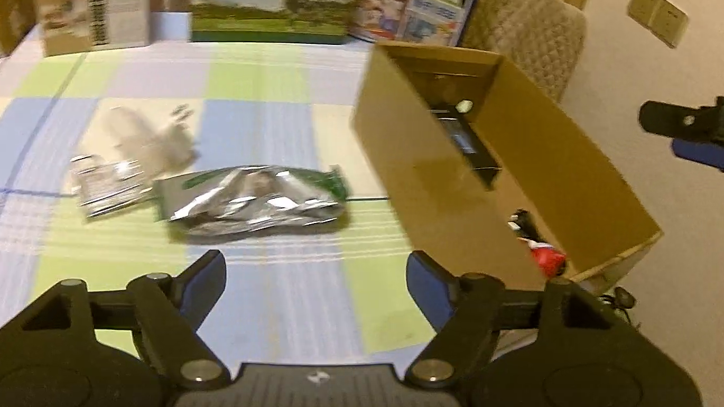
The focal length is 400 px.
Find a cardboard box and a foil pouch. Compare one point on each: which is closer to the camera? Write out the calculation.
Cardboard box: at (555, 173), depth ≈ 43.4 cm
Foil pouch: at (243, 199), depth ≈ 36.5 cm
Depths: 36.5 < 43.4
Answer: foil pouch
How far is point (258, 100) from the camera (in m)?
0.526
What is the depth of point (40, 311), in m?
0.070
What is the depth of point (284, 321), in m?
0.312
